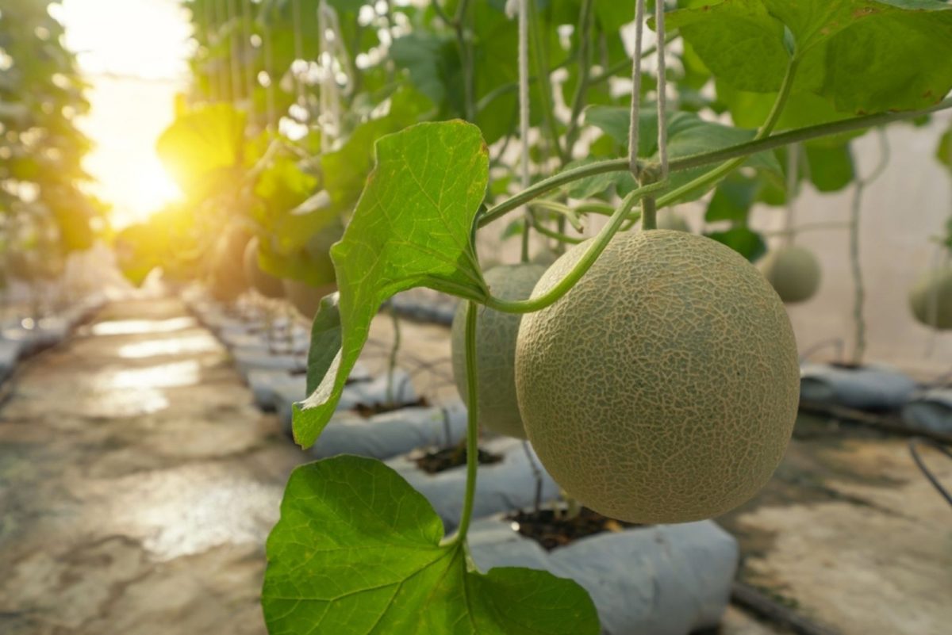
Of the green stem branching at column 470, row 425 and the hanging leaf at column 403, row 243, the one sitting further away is the green stem branching.
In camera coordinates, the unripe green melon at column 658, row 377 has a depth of 47.0 centimetres.
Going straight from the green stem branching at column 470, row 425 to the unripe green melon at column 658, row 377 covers 11.3 centimetres.
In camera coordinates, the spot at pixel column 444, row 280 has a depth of 46.2 centimetres.
